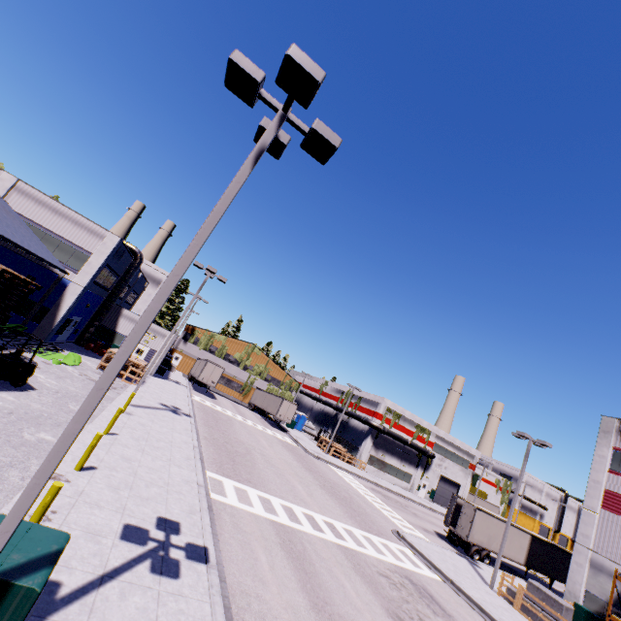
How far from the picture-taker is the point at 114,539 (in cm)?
771

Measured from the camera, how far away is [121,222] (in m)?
71.0

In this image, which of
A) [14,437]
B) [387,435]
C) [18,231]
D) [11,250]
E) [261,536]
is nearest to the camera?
[14,437]

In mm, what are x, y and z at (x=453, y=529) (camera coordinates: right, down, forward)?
(12769, 19522, 27703)

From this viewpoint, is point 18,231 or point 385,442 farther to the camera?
point 385,442

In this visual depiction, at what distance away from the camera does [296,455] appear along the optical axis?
32.2 metres

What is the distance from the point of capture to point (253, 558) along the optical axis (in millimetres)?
10438

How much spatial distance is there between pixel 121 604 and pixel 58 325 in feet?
82.2

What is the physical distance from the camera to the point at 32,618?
511 centimetres

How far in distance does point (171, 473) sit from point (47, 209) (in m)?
24.4

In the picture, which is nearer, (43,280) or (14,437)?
(14,437)

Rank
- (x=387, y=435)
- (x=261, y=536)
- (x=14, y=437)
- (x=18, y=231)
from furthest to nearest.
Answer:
(x=387, y=435), (x=18, y=231), (x=261, y=536), (x=14, y=437)

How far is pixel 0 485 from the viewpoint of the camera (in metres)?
7.79

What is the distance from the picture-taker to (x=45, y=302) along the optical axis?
79.5 feet

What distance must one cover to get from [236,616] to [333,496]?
17.6m

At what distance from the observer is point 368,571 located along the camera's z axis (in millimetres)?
13938

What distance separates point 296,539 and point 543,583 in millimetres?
35548

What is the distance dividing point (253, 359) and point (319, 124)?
55.3 meters

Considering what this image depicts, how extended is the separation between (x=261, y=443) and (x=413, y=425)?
30.8 metres

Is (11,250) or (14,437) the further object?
(11,250)

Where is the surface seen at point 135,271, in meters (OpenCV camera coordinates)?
(-18.49, -4.15, 32.78)

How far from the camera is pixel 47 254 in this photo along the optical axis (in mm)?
22156

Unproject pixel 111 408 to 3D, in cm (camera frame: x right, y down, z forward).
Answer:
(-1083, 535, 1686)
